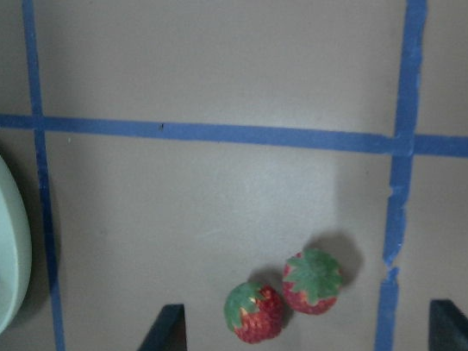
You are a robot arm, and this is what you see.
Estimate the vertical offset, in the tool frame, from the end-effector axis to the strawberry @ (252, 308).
down by 2.2 centimetres
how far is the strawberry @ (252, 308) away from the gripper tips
5.8 centimetres
